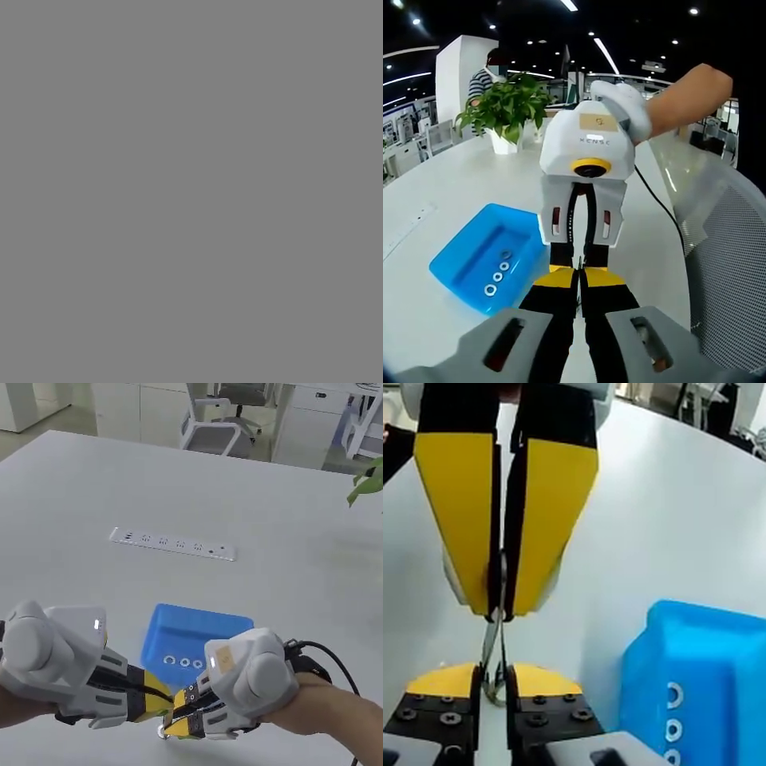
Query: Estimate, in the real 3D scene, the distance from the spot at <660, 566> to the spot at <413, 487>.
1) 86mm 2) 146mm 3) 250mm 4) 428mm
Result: 3
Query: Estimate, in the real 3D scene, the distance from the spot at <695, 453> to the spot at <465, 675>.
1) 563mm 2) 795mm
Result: 1
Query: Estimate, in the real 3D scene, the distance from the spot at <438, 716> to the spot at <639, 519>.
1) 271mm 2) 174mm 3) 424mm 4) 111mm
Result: 1
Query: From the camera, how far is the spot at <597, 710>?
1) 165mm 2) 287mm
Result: 1
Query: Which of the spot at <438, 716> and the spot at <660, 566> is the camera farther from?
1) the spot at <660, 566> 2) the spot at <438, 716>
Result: 1
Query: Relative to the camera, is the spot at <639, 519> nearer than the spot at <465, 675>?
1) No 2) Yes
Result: 1
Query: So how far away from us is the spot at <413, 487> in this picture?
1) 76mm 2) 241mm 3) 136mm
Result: 2
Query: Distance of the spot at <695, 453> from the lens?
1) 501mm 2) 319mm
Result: 1
